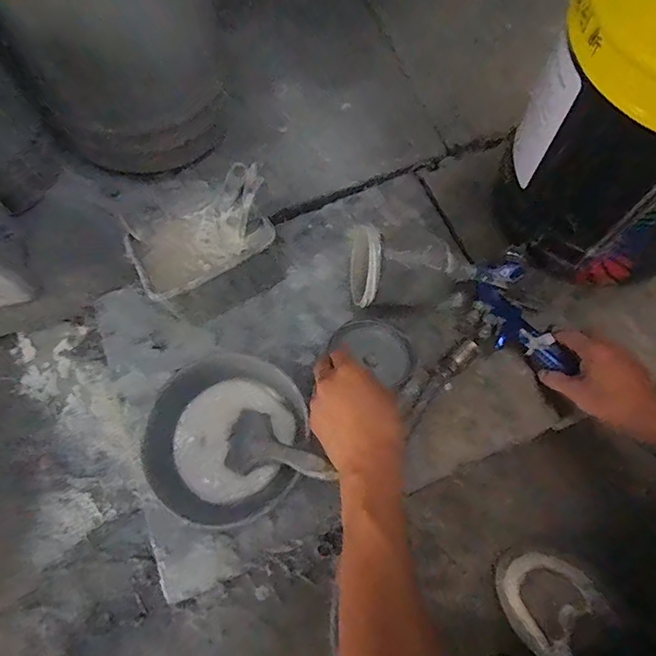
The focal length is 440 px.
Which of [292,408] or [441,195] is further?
[441,195]

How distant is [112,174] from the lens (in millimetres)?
635

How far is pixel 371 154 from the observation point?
2.221ft

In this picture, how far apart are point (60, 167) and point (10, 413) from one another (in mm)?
343

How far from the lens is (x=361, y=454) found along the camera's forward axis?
1.110ft

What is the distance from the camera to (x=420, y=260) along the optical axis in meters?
0.500

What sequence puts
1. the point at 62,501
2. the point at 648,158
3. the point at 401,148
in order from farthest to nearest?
the point at 401,148 > the point at 62,501 > the point at 648,158

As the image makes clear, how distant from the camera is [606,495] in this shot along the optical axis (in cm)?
52.6

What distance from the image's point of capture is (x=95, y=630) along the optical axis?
1.703ft

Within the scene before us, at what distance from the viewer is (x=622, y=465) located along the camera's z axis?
1.728ft

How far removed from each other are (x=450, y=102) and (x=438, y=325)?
37.1 centimetres

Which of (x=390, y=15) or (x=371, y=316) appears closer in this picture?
(x=371, y=316)

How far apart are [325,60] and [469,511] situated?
0.716m

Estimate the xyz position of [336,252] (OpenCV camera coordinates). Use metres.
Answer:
(0.011, -0.102, 0.600)

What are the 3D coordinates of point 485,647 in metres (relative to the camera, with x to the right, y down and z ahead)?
(0.176, 0.358, 0.495)

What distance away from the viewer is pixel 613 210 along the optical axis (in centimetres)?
51.2

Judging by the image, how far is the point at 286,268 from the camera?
590mm

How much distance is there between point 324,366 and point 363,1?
2.172 ft

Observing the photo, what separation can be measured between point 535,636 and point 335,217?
549mm

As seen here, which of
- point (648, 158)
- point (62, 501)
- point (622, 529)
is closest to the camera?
point (648, 158)

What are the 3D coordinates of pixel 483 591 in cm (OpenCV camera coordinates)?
(18.3, 31.0, 52.0)

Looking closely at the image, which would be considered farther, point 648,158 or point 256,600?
point 256,600

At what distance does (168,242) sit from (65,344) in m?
0.274
